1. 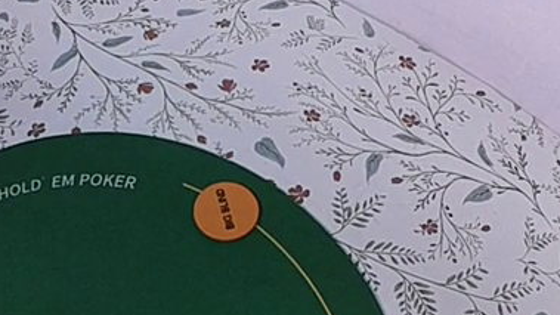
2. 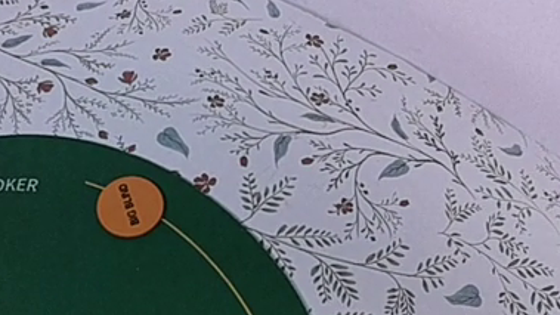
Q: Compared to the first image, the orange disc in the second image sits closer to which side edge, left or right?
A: Left
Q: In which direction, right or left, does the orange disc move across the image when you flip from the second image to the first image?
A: Right
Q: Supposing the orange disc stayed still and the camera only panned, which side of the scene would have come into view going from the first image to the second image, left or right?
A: Right
